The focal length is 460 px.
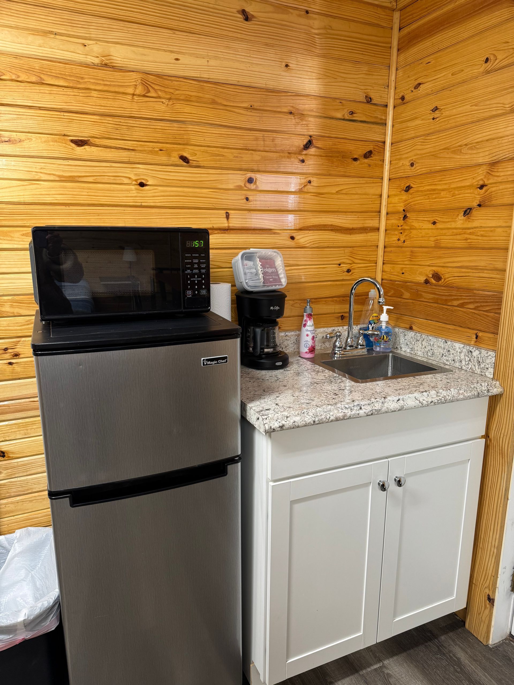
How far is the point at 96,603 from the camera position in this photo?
119cm

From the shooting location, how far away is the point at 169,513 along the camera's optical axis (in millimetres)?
1235

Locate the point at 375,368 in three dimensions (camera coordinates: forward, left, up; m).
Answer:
(1.94, -0.50, -0.11)

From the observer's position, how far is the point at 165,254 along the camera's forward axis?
1294 mm

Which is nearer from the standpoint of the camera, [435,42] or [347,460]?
[347,460]

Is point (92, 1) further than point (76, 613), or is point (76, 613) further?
point (92, 1)

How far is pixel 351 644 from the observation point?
4.92 feet

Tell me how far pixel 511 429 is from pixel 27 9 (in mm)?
1990

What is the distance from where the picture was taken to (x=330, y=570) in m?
1.42

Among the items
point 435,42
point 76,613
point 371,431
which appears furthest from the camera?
point 435,42

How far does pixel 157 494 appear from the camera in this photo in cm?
121

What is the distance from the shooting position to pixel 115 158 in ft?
5.07

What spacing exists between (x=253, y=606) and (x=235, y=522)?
32 centimetres

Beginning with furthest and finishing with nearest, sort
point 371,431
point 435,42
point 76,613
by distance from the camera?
point 435,42 → point 371,431 → point 76,613

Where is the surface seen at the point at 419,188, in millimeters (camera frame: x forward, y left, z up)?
(1861, -651, 617)

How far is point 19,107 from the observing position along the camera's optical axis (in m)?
1.41

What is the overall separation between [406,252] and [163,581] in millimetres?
1521

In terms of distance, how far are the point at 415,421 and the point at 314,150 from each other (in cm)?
112

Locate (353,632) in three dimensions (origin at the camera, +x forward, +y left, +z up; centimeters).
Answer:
(150, -31, -94)

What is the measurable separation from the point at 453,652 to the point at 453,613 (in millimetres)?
204

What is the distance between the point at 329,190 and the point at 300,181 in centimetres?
14

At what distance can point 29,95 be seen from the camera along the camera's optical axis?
141 centimetres

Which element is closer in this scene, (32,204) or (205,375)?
(205,375)
